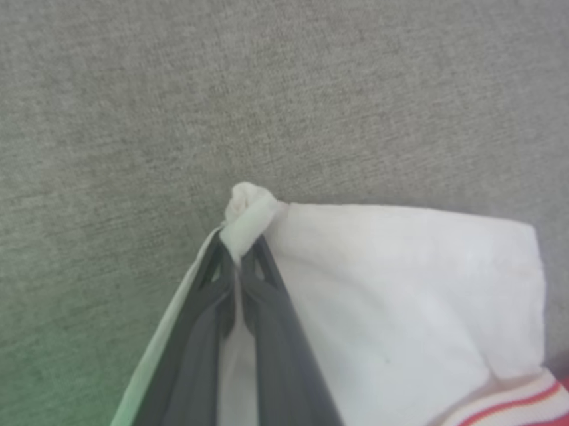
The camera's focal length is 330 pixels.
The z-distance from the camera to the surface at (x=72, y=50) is 3.3 in.
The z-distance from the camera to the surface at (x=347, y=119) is 4.2 in.
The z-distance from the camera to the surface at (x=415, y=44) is 4.6 in.
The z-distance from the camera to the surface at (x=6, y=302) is 3.1 in.
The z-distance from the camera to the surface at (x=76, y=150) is 3.3 in.
